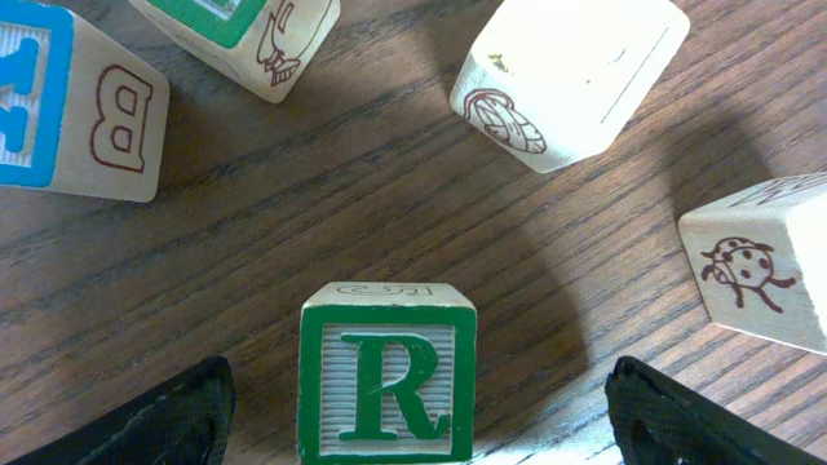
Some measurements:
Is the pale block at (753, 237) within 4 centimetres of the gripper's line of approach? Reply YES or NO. NO.
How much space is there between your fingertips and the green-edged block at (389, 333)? 0.031 metres, roughly.
